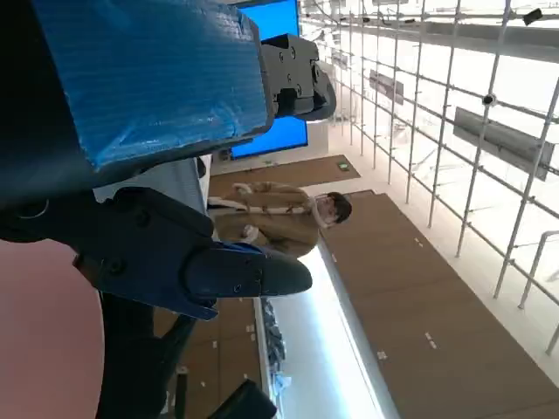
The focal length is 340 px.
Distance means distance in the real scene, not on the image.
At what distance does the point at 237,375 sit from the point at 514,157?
2962 mm

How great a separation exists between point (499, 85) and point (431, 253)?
5.451 feet

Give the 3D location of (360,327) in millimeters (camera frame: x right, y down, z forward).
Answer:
(652, 925, 2719)

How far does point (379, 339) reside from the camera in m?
2.620

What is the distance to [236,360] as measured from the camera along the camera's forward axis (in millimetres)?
2628

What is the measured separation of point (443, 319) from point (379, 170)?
8.908ft

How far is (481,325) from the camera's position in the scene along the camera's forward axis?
268.0 cm

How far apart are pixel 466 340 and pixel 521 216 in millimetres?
1250

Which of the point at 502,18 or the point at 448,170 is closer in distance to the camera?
the point at 502,18

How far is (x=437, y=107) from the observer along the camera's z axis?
3.860 metres

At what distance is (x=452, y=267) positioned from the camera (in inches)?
126.39

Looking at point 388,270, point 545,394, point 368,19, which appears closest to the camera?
point 545,394

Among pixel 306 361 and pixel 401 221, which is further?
pixel 401 221

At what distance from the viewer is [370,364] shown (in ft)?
8.369

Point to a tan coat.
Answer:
(279, 219)

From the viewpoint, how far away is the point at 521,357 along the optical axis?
245.5 cm

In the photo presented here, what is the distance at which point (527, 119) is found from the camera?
2871mm

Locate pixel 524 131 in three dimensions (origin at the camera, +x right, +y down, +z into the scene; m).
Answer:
(2.108, -0.688, 2.904)
